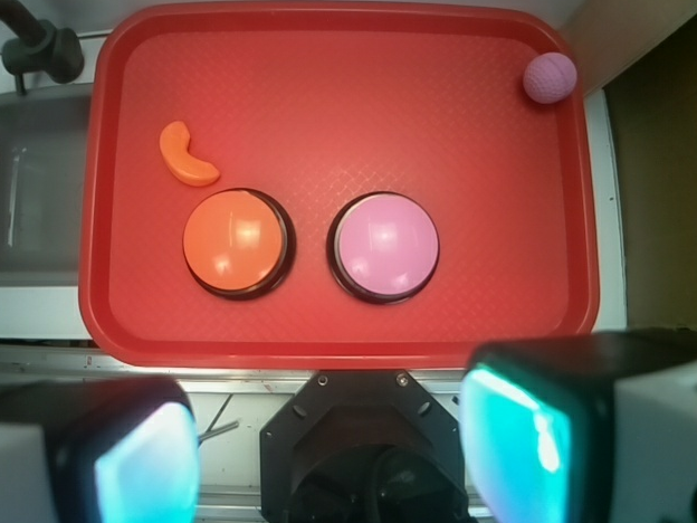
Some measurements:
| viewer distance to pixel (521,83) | 31.6cm |
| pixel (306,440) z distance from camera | 23.9cm |
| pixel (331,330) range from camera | 28.6cm |
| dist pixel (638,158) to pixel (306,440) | 34.5cm |
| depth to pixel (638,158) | 29.8cm |
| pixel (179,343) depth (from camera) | 27.7cm |
